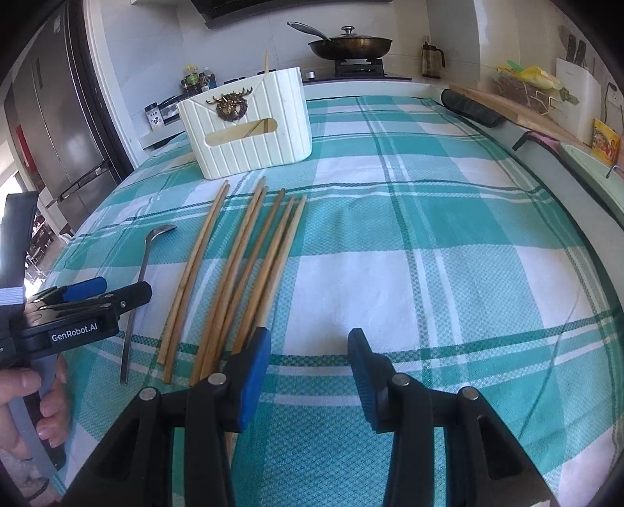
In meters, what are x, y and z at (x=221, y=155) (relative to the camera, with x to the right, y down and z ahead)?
(-0.112, -0.148, 0.271)

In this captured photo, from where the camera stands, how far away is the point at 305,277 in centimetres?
16.1

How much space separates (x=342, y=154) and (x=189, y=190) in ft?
0.699

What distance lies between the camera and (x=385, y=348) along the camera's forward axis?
0.393 ft

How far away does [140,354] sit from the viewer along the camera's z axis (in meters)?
0.137

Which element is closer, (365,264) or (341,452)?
(341,452)

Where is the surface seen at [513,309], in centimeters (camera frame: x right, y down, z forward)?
(13.5, 2.6, 11.4)

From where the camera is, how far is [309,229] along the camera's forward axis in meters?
0.192

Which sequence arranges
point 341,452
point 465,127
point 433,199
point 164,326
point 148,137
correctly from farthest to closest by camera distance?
point 148,137 > point 465,127 > point 433,199 > point 164,326 > point 341,452

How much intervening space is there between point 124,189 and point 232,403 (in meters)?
0.571

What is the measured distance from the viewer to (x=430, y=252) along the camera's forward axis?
0.514 feet

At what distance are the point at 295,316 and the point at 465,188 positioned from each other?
0.212 m

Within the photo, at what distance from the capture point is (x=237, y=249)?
0.606 ft

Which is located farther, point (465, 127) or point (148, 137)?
point (148, 137)

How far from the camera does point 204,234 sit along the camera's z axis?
205 mm

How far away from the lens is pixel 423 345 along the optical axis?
116 millimetres

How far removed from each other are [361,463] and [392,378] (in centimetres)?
5.2

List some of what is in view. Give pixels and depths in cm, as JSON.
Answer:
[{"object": "caddy", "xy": [249, 129], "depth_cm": 24.6}, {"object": "chopsticks", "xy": [249, 265], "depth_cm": 17.3}]
